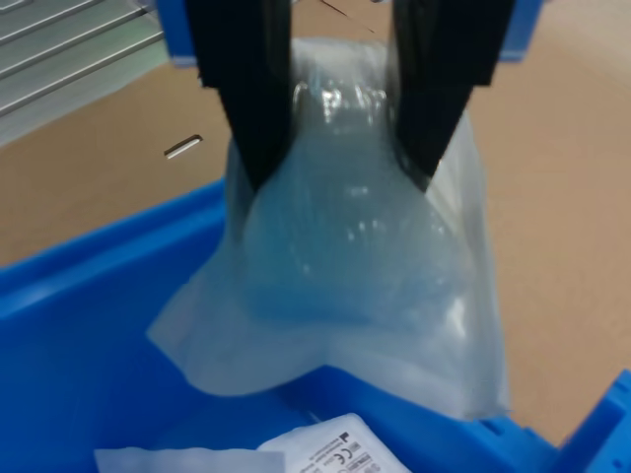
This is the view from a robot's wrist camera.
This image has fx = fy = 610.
Operator: Identify the one closer to the camera: pixel (x=217, y=426) or pixel (x=540, y=197).
Robot: Pixel (x=217, y=426).
Operator: Measure pixel (x=332, y=376) to pixel (x=261, y=423), straight line. Answer in m. A rough figure will do.
Robot: 0.04 m.
Operator: Tell me the distance from the camera to pixel (x=261, y=423). Answer in m. A rough figure will do.
Robot: 0.29 m.
